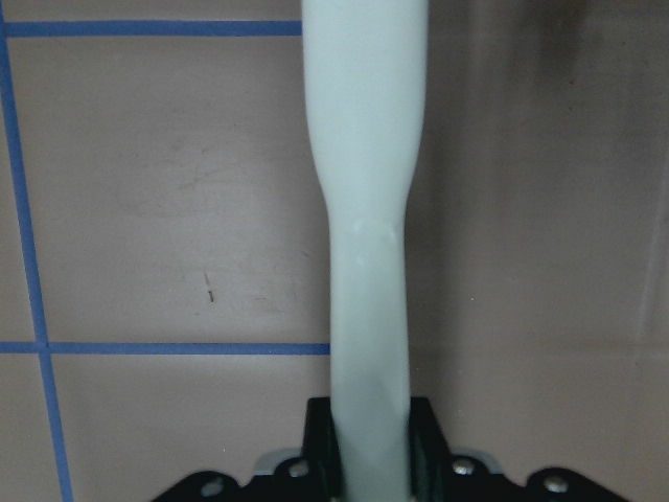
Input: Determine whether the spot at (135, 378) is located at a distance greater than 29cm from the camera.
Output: Yes
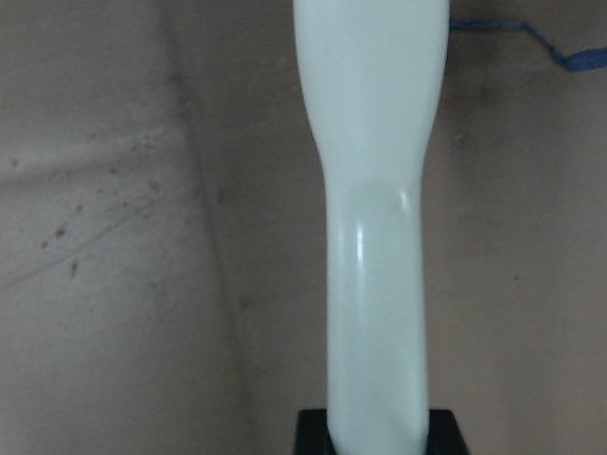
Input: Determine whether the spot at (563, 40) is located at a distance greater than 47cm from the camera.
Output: No
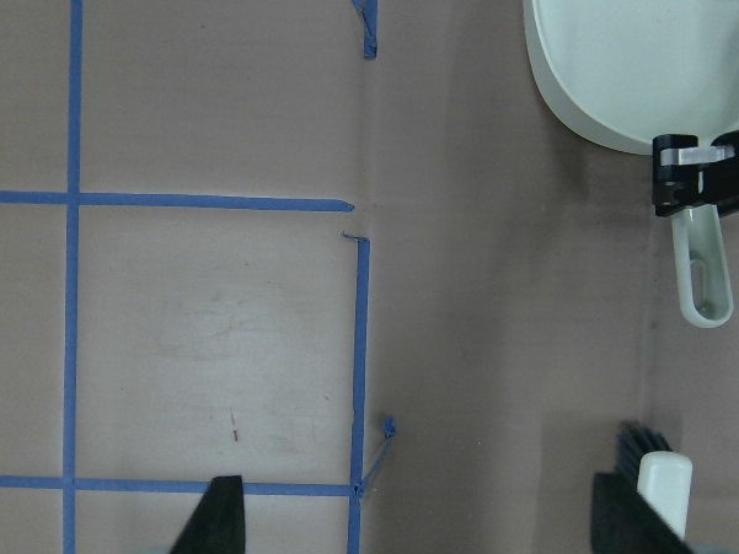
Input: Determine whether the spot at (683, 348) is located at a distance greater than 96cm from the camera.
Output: No
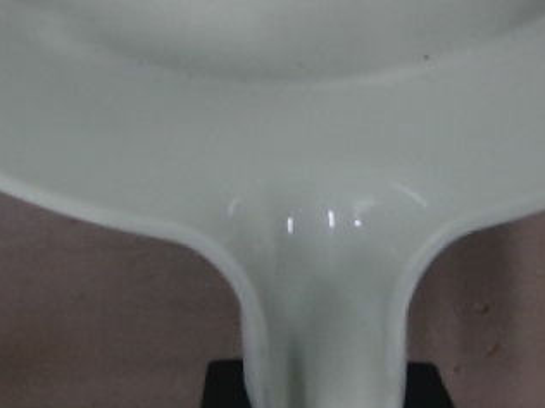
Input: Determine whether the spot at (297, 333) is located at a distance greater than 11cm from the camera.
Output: Yes
